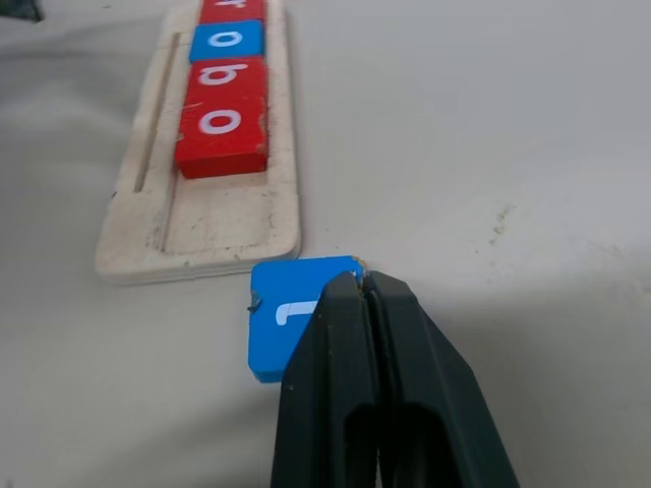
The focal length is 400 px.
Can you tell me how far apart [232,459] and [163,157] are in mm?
97

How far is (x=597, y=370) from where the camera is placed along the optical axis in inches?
3.61

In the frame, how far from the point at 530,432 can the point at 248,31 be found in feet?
0.582

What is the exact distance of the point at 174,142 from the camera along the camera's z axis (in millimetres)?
140

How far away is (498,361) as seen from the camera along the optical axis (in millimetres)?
94

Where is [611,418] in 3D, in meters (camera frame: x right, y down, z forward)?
(0.063, 0.038, 0.086)

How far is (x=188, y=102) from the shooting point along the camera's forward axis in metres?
0.145

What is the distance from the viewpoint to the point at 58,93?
0.563ft

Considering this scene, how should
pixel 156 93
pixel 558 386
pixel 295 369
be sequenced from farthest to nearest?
pixel 156 93 → pixel 558 386 → pixel 295 369

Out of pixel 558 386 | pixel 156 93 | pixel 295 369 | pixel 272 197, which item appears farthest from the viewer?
pixel 156 93

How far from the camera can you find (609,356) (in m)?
0.093

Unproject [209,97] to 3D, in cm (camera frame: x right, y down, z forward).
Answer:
(-4.1, -5.3, 14.6)

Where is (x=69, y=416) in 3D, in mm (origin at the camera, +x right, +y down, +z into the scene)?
(-59, 41, 93)

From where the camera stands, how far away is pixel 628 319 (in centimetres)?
9.8

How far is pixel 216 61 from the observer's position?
0.161m

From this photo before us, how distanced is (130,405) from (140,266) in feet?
0.118

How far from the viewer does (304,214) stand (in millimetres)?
122

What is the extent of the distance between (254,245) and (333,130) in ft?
0.188

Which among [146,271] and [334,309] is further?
[146,271]

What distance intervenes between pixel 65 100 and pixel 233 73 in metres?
0.076

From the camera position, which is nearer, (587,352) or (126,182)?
(587,352)

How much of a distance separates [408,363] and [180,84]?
0.479 feet

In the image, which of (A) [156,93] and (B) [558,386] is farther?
(A) [156,93]
